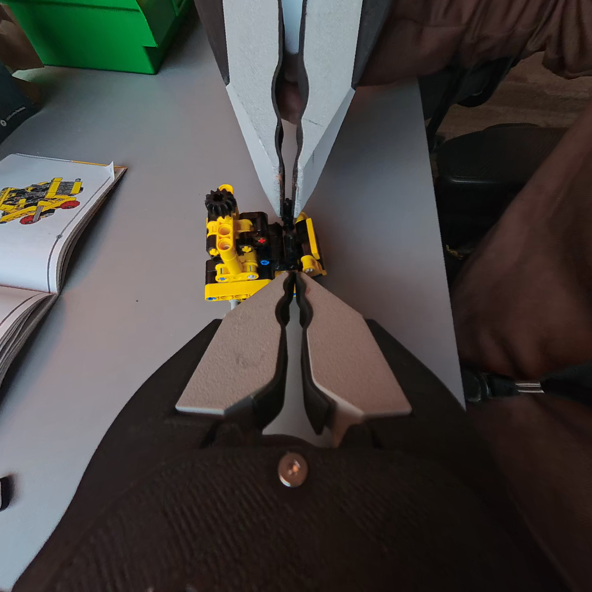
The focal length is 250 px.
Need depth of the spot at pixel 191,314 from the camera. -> Roughly 16.7 centimeters from the viewpoint.
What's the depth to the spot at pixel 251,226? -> The depth is 13.9 centimeters.
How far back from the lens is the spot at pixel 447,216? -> 34.2 centimeters or so.
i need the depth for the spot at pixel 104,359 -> About 15.5 centimeters from the camera.
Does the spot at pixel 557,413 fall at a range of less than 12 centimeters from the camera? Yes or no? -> No
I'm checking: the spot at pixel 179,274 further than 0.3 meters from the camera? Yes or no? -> No
